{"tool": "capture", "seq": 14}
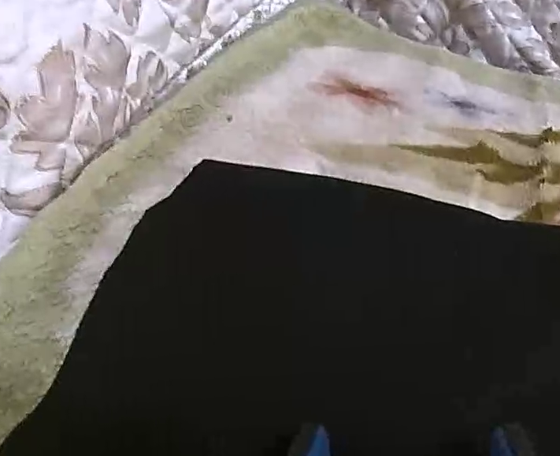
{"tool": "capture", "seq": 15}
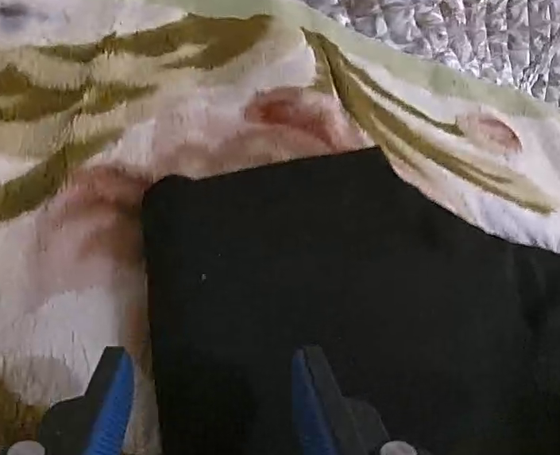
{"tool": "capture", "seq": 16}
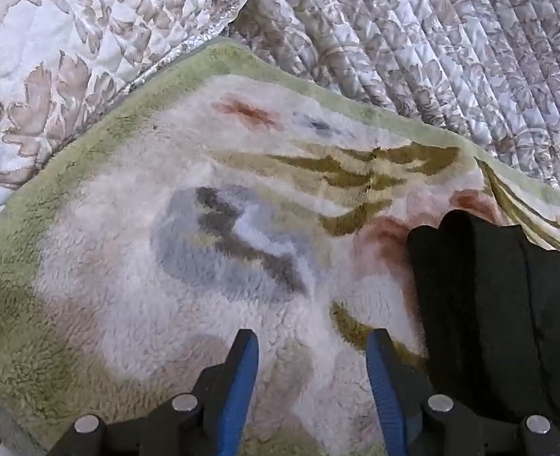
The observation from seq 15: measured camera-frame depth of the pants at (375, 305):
189 mm.
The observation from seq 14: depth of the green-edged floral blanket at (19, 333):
154 mm.
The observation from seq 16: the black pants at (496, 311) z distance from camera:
154 mm.
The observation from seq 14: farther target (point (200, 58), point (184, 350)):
Point (200, 58).
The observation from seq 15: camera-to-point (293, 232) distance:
193 mm.
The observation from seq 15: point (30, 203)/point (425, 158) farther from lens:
Point (425, 158).
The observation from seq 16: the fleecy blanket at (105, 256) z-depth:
154 mm.
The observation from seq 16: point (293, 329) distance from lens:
155 mm.
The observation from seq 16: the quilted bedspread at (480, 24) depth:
379 mm.
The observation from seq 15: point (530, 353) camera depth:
219 mm.
